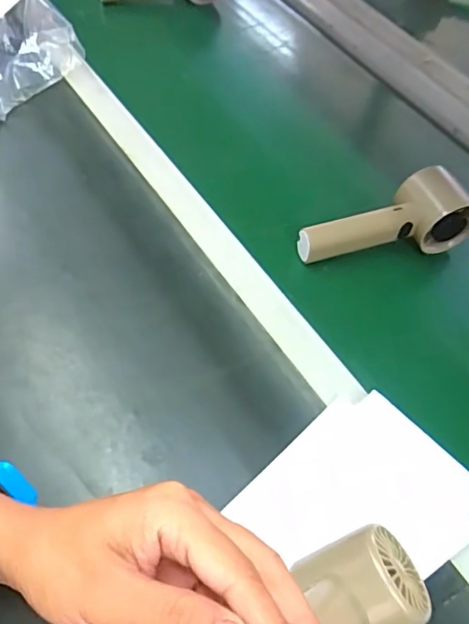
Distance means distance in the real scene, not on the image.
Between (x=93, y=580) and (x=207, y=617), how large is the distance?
0.145 ft

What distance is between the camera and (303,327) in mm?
436

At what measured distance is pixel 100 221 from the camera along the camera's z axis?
0.482 m

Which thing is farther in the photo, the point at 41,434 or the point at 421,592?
the point at 41,434

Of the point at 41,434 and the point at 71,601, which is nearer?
the point at 71,601

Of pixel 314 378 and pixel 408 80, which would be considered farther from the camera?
pixel 408 80

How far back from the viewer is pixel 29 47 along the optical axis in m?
0.585

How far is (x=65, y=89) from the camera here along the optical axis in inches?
22.61

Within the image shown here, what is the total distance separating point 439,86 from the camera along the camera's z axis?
0.656 meters

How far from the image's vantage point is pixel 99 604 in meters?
0.181

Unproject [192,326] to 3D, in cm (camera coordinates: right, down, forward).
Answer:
(-3.5, 1.2, 42.7)

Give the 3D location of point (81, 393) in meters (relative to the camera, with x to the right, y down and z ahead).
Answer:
(-0.116, 0.062, 0.389)

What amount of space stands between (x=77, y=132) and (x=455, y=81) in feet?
1.465

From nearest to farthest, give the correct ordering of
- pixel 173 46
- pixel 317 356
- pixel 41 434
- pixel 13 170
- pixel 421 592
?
pixel 421 592, pixel 41 434, pixel 317 356, pixel 13 170, pixel 173 46

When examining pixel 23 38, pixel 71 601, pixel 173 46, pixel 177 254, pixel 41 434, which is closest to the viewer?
pixel 71 601

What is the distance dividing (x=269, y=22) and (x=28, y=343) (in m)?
0.537

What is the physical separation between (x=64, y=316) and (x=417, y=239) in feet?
1.041

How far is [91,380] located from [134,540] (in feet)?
0.702

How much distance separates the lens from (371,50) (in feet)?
2.260

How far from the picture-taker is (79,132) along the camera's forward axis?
0.542 metres

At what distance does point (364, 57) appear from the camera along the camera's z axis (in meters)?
0.681

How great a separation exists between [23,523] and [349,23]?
71.5 centimetres

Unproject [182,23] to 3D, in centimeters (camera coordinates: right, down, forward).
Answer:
(-6.9, -37.4, 70.9)
